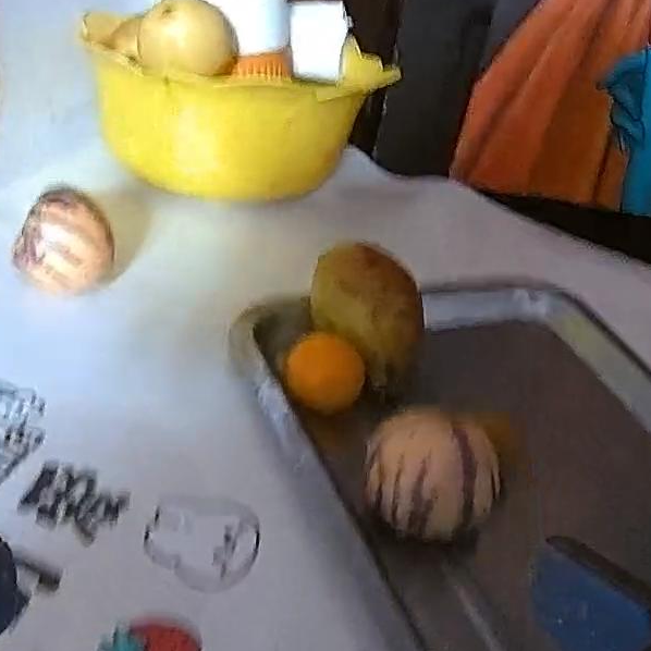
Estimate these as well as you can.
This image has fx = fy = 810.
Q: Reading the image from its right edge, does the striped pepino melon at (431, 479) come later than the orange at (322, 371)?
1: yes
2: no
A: 2
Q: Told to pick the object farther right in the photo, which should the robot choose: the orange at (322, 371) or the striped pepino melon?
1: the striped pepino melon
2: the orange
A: 1
